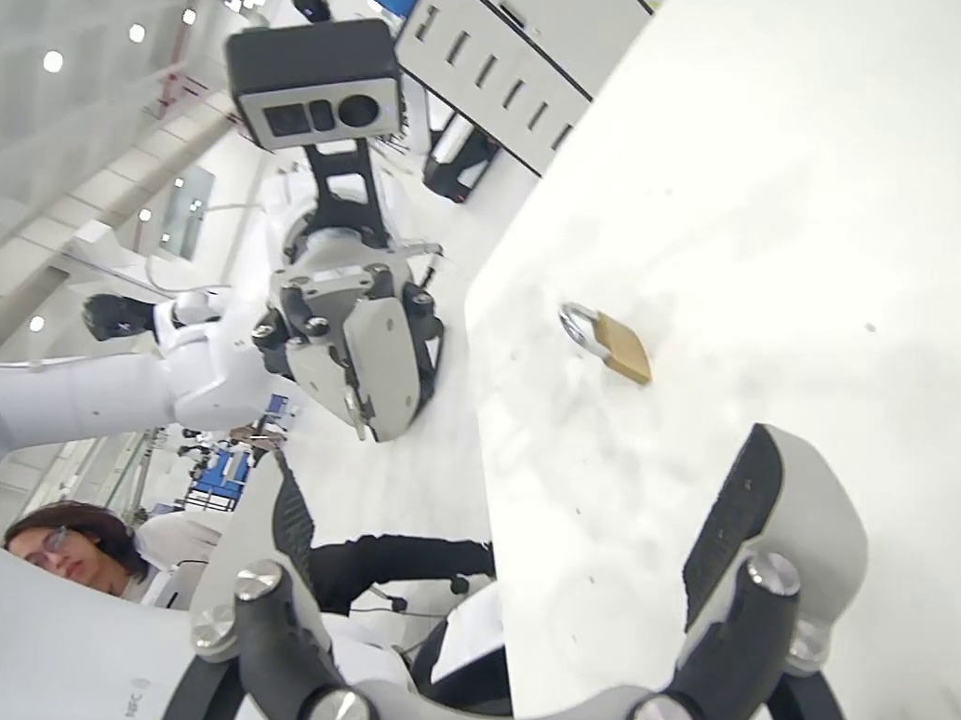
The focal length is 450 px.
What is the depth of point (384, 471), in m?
2.636
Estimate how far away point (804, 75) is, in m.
0.231
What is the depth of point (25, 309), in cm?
393.6
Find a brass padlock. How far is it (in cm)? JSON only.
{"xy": [612, 346], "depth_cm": 25.8}
